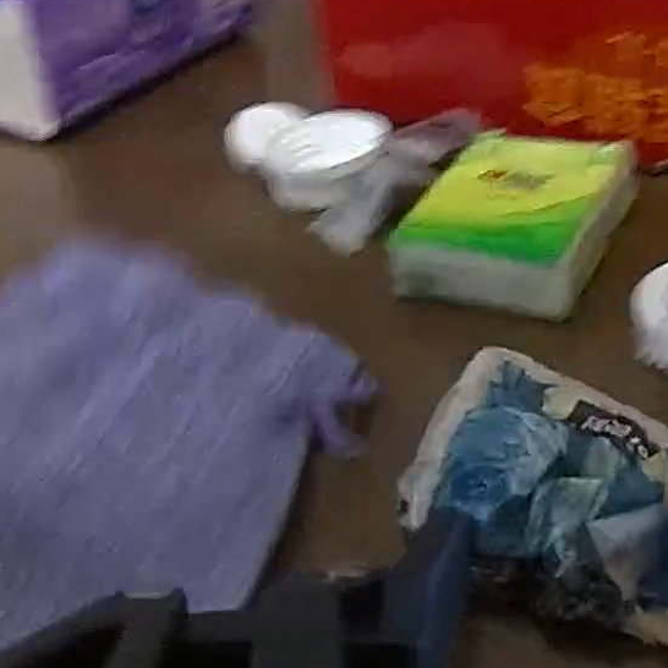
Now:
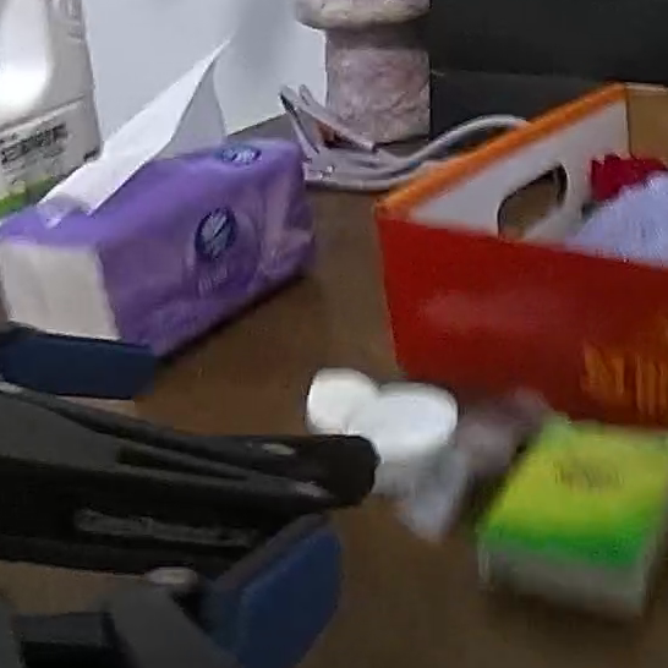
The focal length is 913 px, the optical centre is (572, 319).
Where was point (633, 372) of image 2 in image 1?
[578, 86]
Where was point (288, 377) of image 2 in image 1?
[217, 119]
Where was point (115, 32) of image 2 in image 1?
out of view
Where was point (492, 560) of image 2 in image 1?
[407, 264]
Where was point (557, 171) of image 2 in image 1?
out of view
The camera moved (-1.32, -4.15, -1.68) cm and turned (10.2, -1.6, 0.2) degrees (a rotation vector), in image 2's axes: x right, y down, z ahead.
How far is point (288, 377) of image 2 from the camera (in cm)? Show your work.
Match in image 1: (217, 119)
Lens distortion: too large to triangulate
Depth by eye ~ 36.8 cm
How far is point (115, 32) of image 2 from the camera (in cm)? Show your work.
Match in image 1: out of view, so can't triangulate
Depth by eye ~ 94.1 cm
